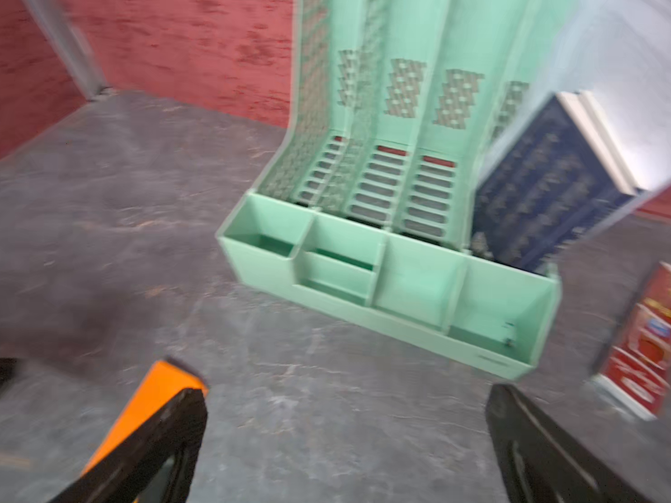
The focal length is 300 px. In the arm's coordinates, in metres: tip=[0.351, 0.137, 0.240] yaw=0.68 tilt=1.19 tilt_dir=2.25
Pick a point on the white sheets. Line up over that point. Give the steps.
White sheets: pixel (665, 59)
Spot straight below the gripper: (346, 478)
Gap right in the image: about 0.232 m
Gap up in the image: about 0.209 m
Image right, in the arm's axes = (cos(yaw), sin(yaw)) = (cos(0.68), sin(0.68)) = (0.778, 0.629)
Image up, in the arm's axes = (-sin(yaw), cos(yaw)) = (-0.629, 0.778)
Move = gap right * image right + gap up * image up = 0.232 * (0.778, 0.629) + 0.209 * (-0.629, 0.778) = (0.049, 0.309) m
Target = tip + move = (0.351, 0.137) + (0.049, 0.309) = (0.400, 0.446) m
Length of the move = sqrt(0.049^2 + 0.309^2) = 0.313 m
Lined up before moving (within 0.02 m)? 0.313 >= 0.02, so no
